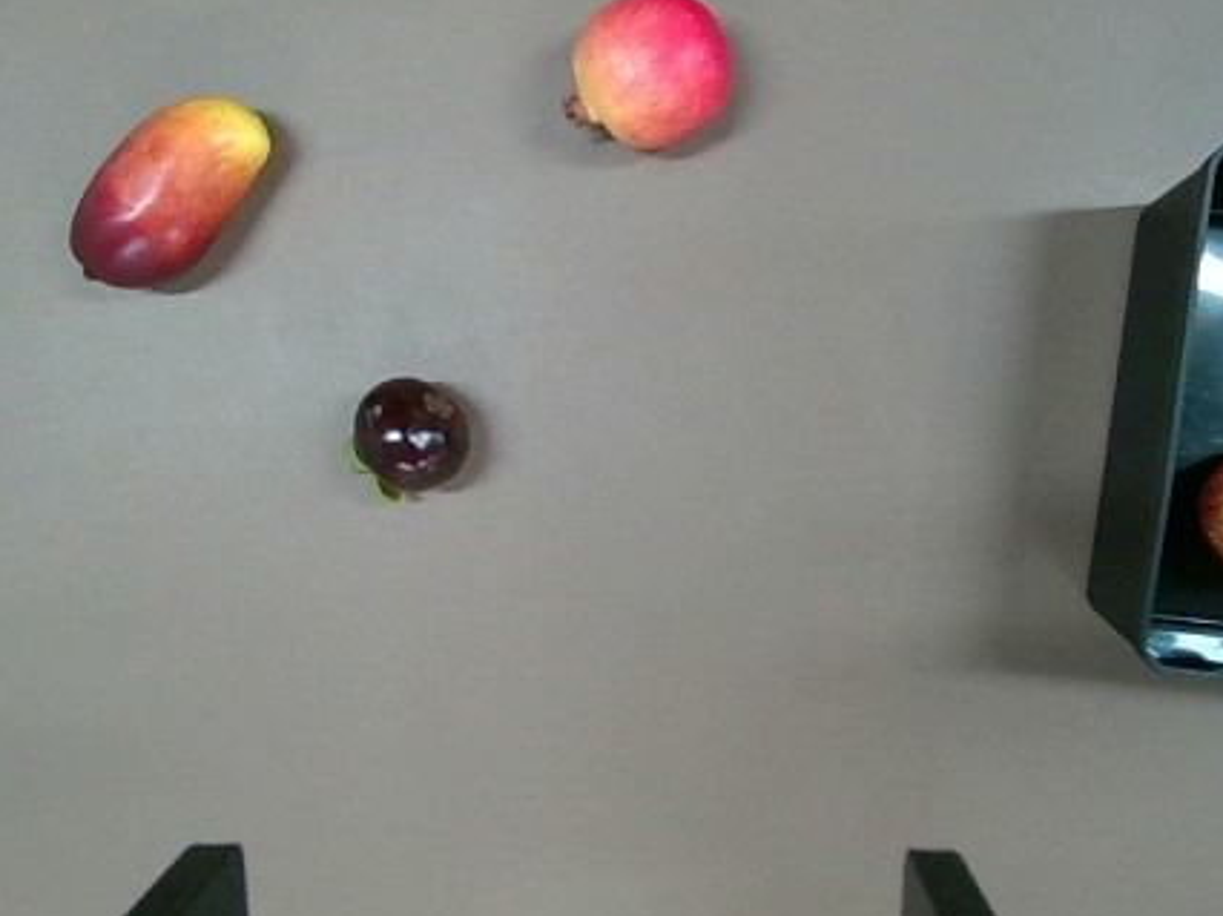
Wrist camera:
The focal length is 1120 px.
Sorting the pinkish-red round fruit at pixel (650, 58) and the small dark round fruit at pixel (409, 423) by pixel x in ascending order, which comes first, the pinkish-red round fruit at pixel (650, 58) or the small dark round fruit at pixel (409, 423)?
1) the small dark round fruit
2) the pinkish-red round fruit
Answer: 1
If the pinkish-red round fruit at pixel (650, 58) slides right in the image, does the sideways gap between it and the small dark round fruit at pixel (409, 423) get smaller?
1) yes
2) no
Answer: 2
